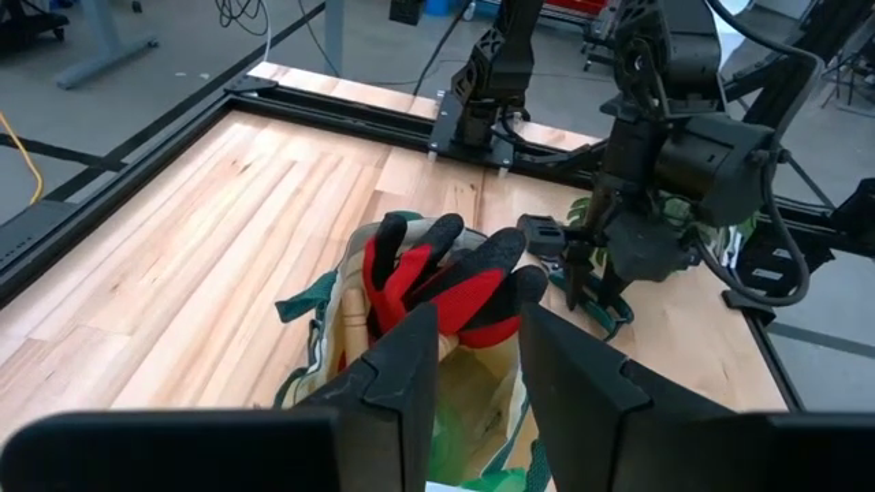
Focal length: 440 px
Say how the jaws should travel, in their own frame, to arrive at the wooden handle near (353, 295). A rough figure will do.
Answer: 6 cm to the left, then 6 cm down, then 13 cm forward
